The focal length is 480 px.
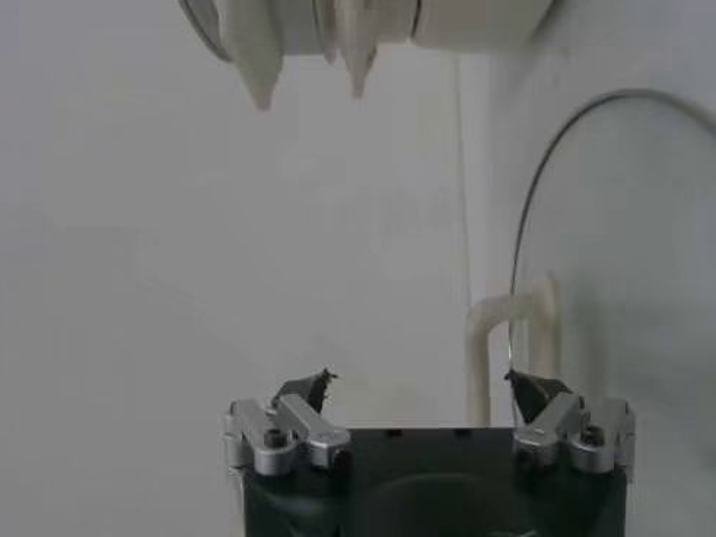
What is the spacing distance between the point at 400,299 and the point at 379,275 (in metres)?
0.039

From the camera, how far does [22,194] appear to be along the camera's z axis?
1.903 feet

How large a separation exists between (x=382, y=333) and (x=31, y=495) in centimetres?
42.3

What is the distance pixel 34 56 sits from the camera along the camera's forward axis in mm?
595

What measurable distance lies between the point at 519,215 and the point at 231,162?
368 mm

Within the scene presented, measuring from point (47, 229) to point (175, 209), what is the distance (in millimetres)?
145

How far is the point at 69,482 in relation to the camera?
1.802 ft

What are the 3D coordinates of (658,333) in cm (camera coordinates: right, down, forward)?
(12.5, 2.7, 19.0)

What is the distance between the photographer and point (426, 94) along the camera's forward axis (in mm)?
605

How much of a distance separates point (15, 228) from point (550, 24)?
1.954 feet

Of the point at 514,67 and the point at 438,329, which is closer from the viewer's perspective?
the point at 514,67

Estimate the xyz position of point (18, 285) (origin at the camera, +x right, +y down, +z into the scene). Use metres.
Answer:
(-0.384, 0.019, 0.570)

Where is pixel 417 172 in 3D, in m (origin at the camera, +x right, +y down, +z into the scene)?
(0.076, -0.119, 0.599)

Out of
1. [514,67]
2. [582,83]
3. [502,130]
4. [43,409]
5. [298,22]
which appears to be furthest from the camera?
[43,409]

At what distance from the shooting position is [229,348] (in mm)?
570

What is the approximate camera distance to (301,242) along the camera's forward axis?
58.5 cm

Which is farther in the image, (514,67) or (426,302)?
(426,302)

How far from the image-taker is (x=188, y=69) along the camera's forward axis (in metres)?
0.600

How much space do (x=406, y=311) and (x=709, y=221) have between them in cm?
43.4

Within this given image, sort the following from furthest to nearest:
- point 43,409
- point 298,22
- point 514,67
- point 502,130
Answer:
point 43,409 > point 502,130 > point 514,67 > point 298,22

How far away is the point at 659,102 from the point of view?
0.187 metres

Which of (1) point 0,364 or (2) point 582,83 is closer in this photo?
(2) point 582,83

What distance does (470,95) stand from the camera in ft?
1.707
